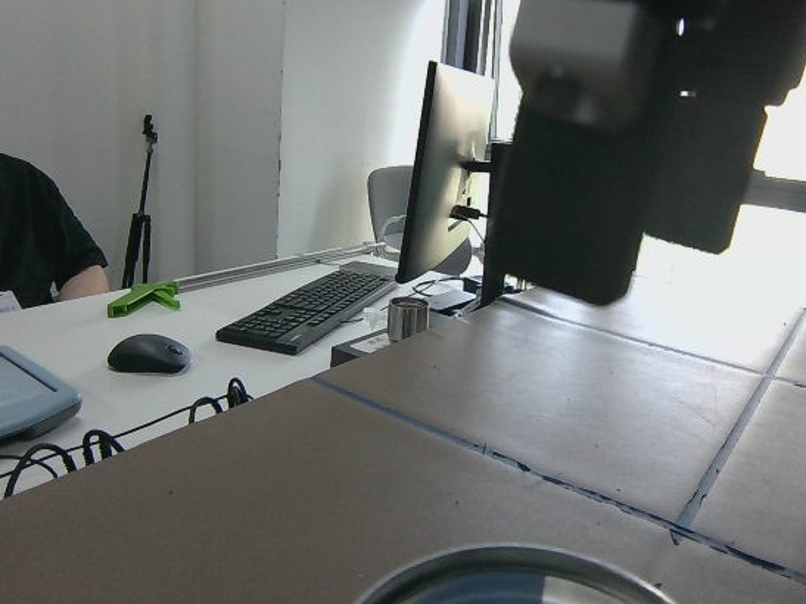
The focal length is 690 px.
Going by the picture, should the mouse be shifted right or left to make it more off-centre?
left
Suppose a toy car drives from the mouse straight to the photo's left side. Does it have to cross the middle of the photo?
no
